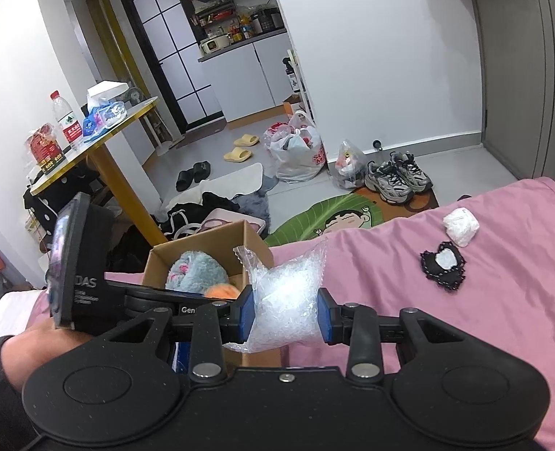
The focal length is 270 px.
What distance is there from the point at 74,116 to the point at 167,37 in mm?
2307

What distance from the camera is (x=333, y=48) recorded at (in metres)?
0.956

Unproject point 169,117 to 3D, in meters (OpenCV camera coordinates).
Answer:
(-1.235, -1.223, 2.748)

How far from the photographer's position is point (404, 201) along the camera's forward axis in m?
1.008

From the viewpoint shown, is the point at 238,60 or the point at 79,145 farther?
the point at 238,60

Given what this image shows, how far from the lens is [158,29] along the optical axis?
2109 mm

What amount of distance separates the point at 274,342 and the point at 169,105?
317.2 centimetres

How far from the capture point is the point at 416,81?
1.008 meters

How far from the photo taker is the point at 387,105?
110.7 centimetres

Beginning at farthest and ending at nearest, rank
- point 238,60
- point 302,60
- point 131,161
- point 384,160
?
1. point 238,60
2. point 131,161
3. point 384,160
4. point 302,60

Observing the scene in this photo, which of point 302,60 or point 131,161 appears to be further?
point 131,161

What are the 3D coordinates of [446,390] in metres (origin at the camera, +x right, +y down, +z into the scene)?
(0.036, 0.036, 0.042)

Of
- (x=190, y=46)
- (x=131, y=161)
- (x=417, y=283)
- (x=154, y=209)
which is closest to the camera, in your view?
(x=417, y=283)

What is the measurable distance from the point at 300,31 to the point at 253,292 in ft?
3.767

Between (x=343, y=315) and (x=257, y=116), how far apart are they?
245.6 centimetres

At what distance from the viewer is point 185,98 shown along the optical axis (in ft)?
8.738

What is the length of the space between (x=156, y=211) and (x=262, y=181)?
774 mm

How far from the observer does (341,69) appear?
3.339 ft

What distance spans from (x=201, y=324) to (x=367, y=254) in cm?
30.3

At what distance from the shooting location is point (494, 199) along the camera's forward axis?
1.064ft

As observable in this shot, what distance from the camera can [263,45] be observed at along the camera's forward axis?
6.239ft

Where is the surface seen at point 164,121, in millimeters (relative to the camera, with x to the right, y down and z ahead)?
(-1298, -1183, 2743)

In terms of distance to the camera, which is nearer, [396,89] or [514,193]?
[514,193]
